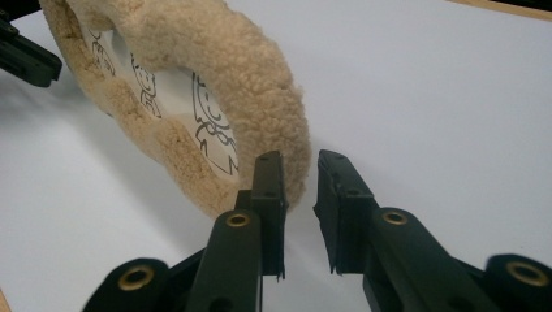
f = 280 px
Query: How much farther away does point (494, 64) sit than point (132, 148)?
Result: I'd say 3.9 centimeters.
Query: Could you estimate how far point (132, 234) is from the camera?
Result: Estimated at 19.5 centimeters.
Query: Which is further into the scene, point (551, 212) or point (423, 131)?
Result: Point (423, 131) is further.
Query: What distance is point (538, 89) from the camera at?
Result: Depth: 25.7 centimeters.
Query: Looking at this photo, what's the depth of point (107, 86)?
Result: About 23.5 centimeters.
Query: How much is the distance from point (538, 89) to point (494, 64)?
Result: The distance is about 4.5 centimeters.
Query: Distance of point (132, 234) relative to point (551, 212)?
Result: ~28.2 centimeters
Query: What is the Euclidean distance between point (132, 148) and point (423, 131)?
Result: roughly 24.9 centimeters
